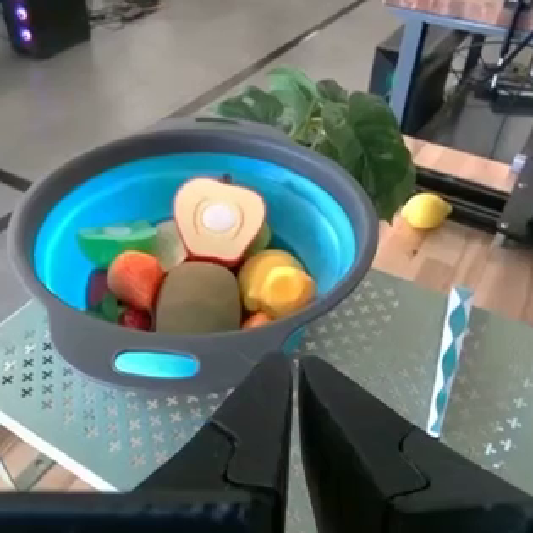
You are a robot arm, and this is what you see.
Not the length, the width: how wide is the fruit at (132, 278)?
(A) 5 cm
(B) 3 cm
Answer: B
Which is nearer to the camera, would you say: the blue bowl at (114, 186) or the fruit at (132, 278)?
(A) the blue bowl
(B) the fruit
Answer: B
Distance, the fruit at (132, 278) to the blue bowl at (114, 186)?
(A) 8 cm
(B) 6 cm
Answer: A
